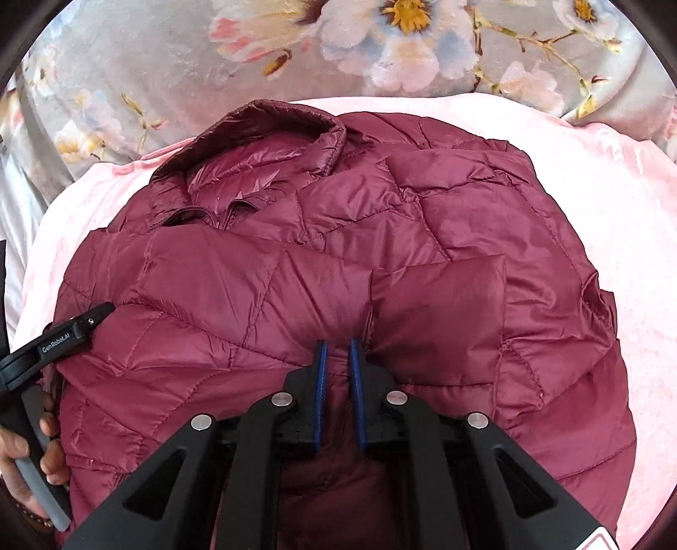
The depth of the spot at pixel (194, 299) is 135 mm.
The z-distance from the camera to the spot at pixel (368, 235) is 138 mm.
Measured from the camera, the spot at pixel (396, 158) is 161 mm away.
